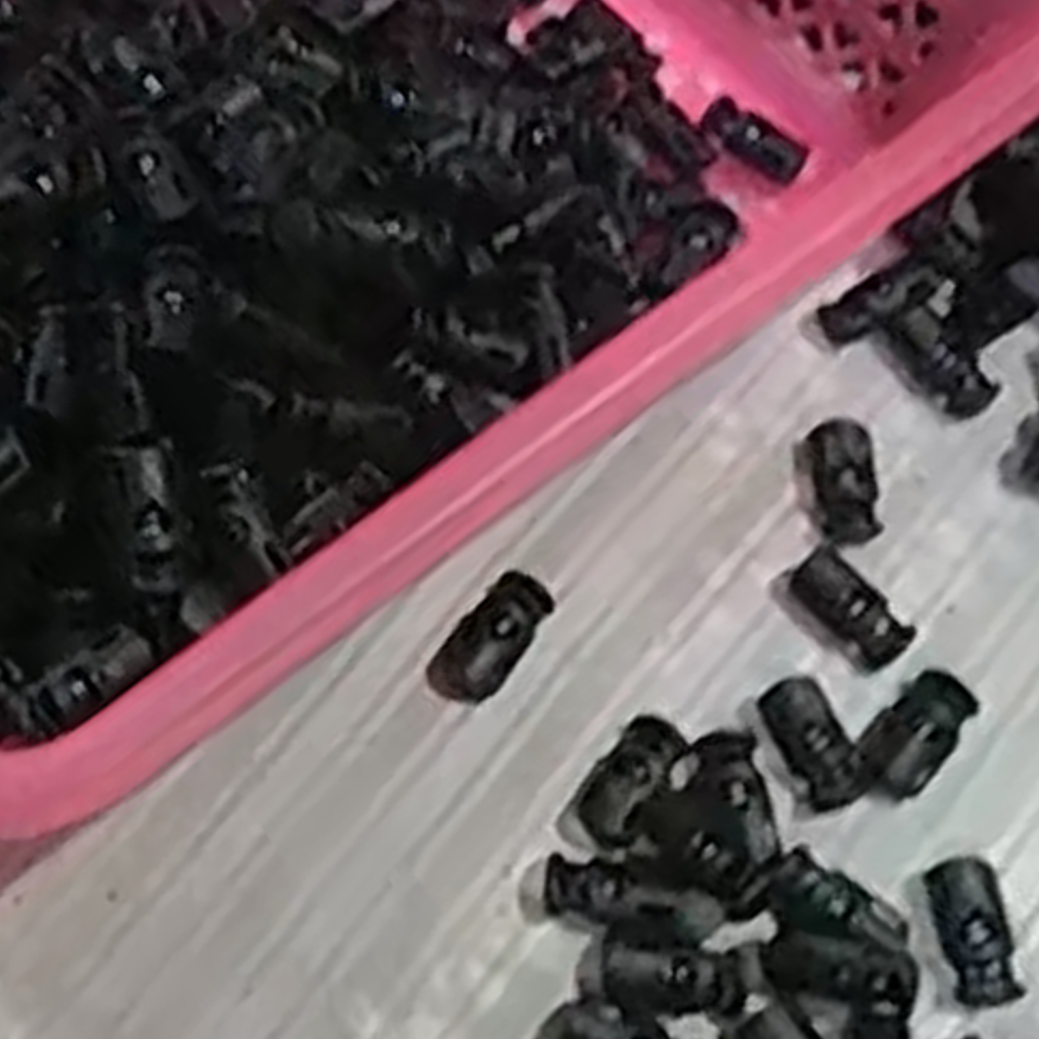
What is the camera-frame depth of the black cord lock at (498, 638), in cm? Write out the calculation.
Opposite edges: (536, 578), (444, 700)
Actual size parallel to the image plane ≈ 3.2 cm
Size in the image = √((536 − 444)² + (700 − 578)²) = 153 px
Focal length ≈ 1710 px
Distance from the camera = focal length × actual size ÷ size in the image = 1710 × 3.2 ÷ 153 = 35.8 cm
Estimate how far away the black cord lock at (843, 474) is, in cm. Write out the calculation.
Opposite edges: (832, 418), (850, 547)
Actual size parallel to the image plane ≈ 2.9 cm
Size in the image = √((850 − 832)² + (547 − 418)²) = 130 px
Distance from the camera = focal length × actual size ÷ size in the image = 1710 × 2.9 ÷ 130 = 38.1 cm
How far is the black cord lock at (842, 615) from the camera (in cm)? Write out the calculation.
Opposite edges: (800, 561), (898, 658)
Actual size parallel to the image plane ≈ 2.9 cm
Size in the image = √((898 − 800)² + (658 − 561)²) = 138 px
Distance from the camera = focal length × actual size ÷ size in the image = 1710 × 2.9 ÷ 138 = 35.9 cm
